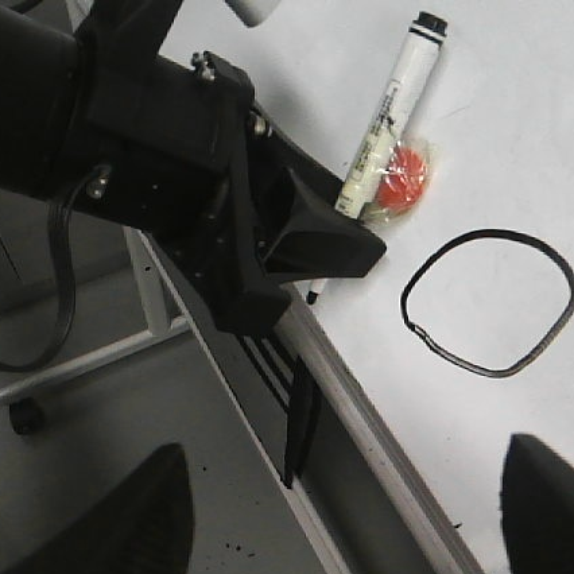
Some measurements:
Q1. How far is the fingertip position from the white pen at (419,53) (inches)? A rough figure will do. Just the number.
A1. 9

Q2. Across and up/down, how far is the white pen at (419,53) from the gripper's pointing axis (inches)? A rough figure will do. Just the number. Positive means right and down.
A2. (1, -3)

